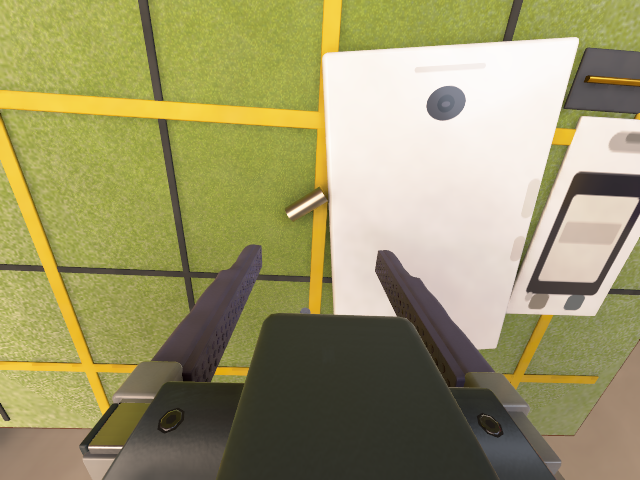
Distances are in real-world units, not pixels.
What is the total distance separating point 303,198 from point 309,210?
0.046ft

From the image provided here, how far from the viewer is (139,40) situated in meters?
0.210

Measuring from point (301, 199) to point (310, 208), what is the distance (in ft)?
0.044

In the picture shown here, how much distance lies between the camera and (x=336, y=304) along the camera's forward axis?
303mm

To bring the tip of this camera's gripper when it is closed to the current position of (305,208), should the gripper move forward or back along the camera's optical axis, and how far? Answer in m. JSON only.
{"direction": "forward", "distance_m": 0.081}

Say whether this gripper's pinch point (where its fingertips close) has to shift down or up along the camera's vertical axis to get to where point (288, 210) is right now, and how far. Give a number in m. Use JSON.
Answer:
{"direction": "up", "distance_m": 0.044}

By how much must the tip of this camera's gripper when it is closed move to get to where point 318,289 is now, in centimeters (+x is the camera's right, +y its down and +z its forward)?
(-0.2, 5.0, 13.4)

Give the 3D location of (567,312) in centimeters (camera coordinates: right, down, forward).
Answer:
(33.6, 9.9, 32.2)

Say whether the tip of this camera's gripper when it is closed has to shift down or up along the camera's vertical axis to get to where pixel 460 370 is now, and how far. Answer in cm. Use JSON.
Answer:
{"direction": "down", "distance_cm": 2.9}

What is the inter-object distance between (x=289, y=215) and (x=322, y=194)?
0.041 m

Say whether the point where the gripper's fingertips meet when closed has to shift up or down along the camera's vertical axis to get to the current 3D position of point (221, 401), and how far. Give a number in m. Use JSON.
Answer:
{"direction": "down", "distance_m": 0.023}

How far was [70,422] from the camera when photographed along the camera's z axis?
38.6cm

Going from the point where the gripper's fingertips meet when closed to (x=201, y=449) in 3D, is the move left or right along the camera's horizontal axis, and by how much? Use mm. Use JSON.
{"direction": "left", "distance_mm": 22}

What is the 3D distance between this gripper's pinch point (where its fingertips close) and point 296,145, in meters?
0.136

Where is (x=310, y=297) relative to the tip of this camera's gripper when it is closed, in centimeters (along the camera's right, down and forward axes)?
(-1.2, 6.1, 13.8)

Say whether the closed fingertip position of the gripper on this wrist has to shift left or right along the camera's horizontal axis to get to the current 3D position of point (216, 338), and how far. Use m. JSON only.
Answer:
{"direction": "left", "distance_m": 0.039}

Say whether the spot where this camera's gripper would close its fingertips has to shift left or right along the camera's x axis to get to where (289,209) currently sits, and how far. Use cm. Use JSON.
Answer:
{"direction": "left", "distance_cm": 3.2}

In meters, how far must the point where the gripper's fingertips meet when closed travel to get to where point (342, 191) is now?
0.108

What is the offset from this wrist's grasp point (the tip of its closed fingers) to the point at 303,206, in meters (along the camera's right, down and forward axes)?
(-0.017, -0.048, 0.080)

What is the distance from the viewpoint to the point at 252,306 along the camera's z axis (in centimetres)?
31.3
